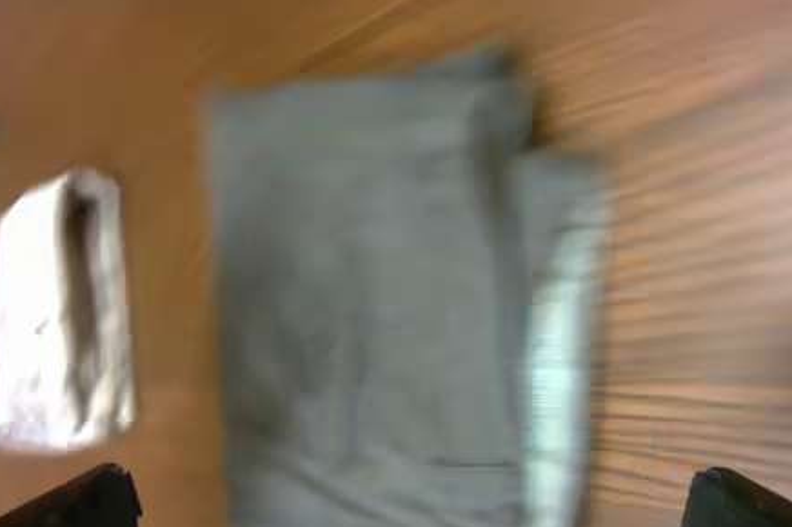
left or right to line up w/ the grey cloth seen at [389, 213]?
left
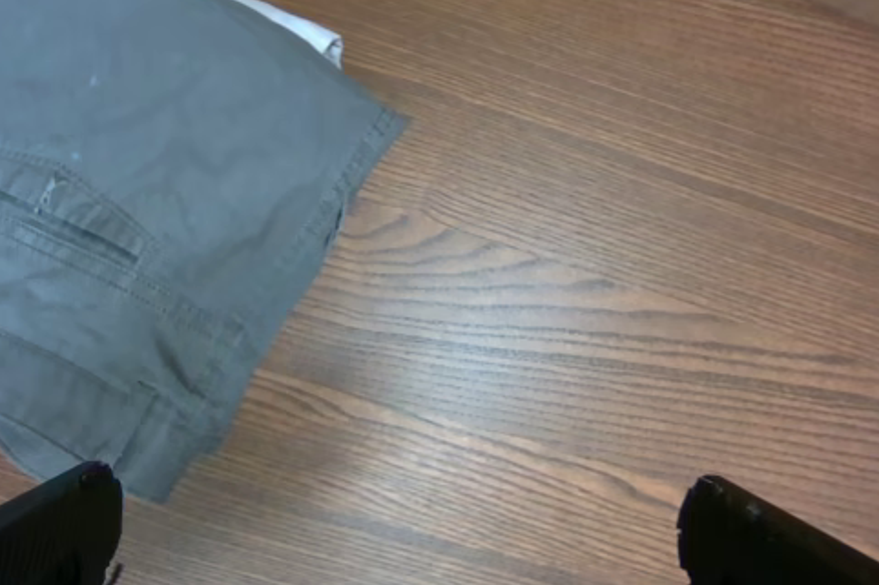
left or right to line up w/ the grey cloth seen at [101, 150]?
left
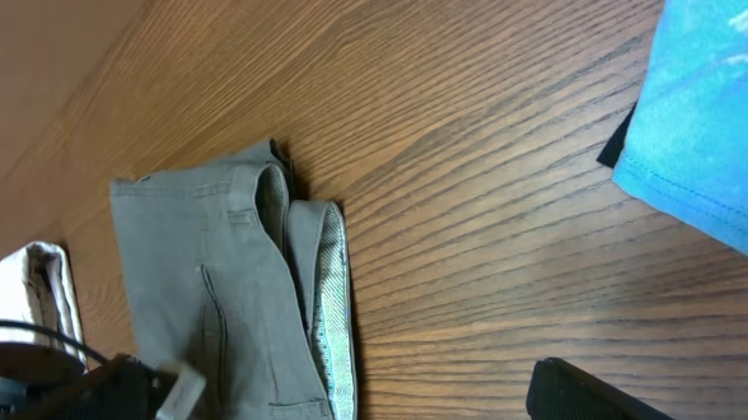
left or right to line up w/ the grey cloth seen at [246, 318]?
left
